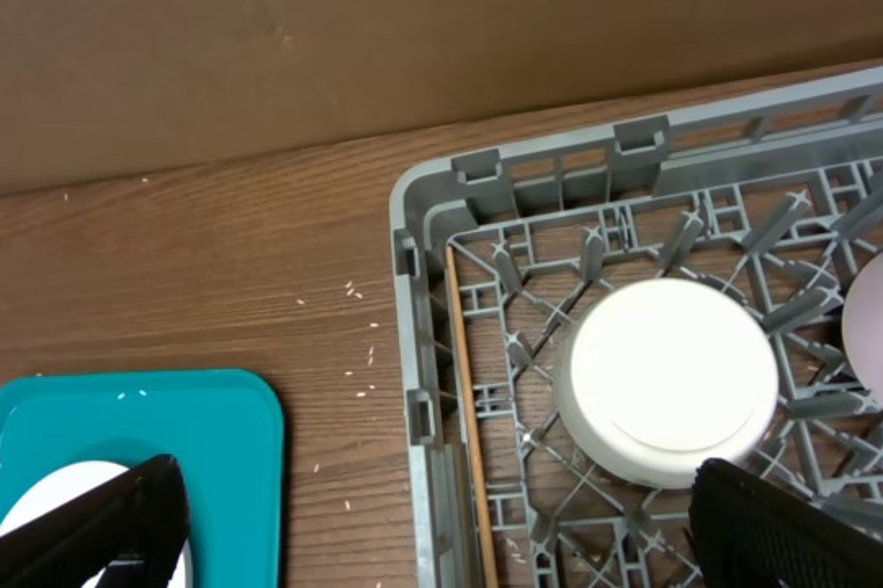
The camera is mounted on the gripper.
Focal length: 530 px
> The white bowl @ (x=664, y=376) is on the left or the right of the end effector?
Right.
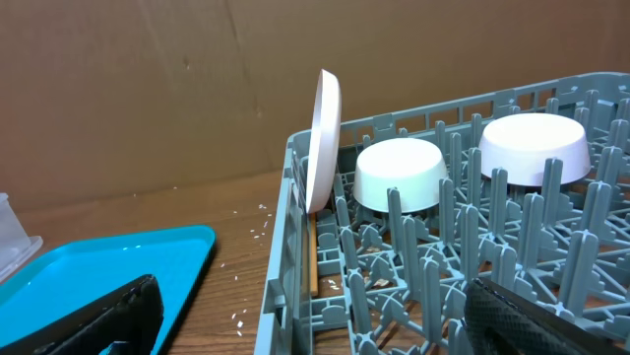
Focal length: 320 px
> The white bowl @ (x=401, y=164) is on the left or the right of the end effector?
Right.
